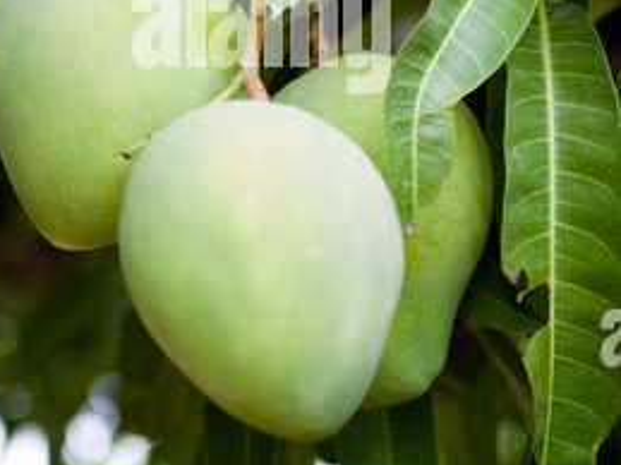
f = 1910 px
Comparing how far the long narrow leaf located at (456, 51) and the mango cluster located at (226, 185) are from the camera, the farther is the long narrow leaf.
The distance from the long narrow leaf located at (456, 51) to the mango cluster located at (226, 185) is 11.4 cm.
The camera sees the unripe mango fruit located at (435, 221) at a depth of 61.5 cm.
